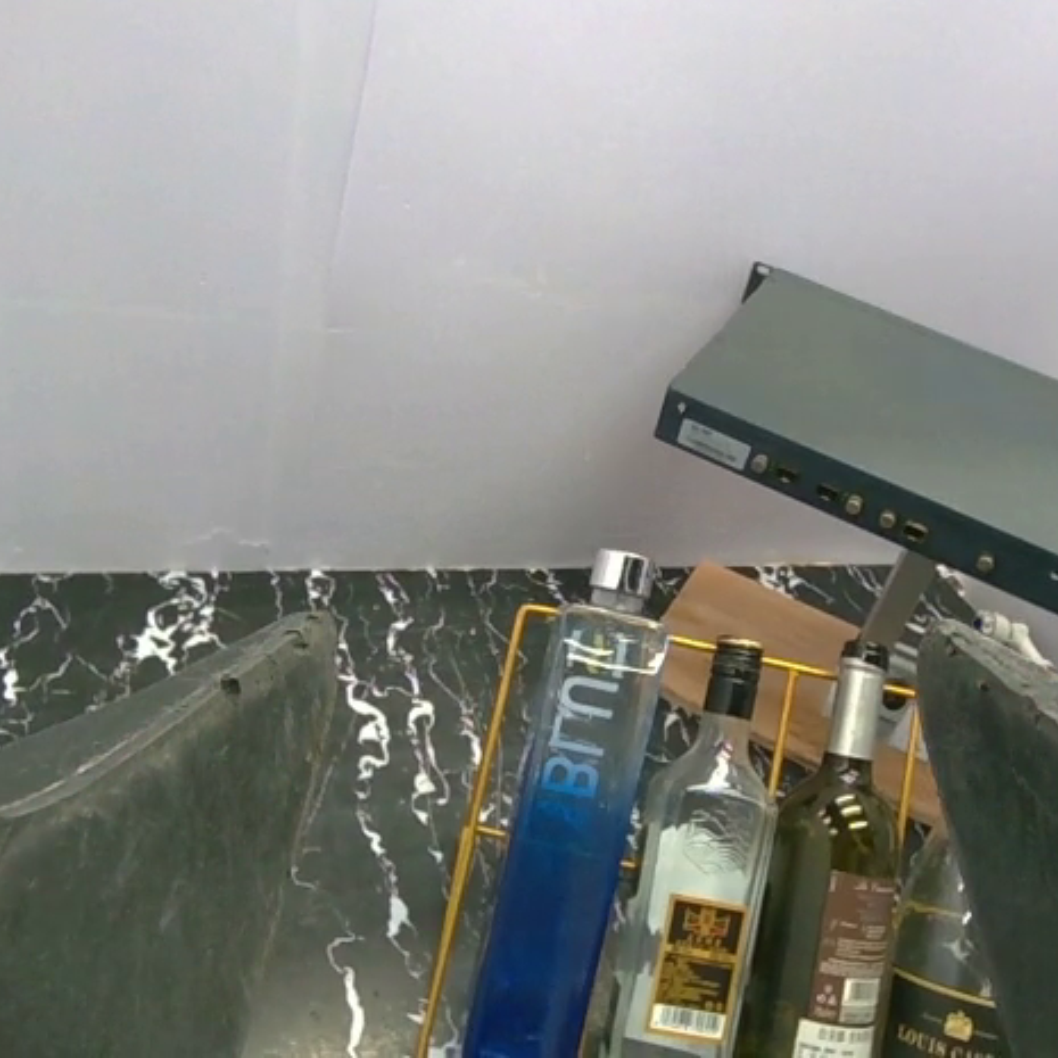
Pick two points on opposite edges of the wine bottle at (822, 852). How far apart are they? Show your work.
Actual size ≈ 6.9 cm
Edge pixels: (775, 845), (898, 865)
Size in the image = sqrt((898 - 775)^2 + (865 - 845)^2) = 125 px
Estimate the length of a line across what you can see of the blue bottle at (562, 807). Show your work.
Actual size ≈ 6.1 cm
Edge pixels: (518, 798), (629, 822)
Size in the image = sqrt((629 - 518)^2 + (822 - 798)^2) = 114 px
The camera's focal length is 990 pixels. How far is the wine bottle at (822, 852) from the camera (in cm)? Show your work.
Depth = focal length * actual size / size in the image = 990 * 6.9 / 125 = 54.6 cm
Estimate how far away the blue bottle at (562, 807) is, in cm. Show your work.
Depth = focal length * actual size / size in the image = 990 * 6.1 / 114 = 53.0 cm
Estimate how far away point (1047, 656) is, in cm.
108.3
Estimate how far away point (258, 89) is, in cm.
66.0
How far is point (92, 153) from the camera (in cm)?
64.3
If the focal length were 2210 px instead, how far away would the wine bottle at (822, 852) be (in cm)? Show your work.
Depth = focal length * actual size / size in the image = 2210 * 6.9 / 125 = 122.0 cm
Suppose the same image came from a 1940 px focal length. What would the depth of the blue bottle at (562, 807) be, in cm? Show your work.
Depth = focal length * actual size / size in the image = 1940 * 6.1 / 114 = 103.8 cm
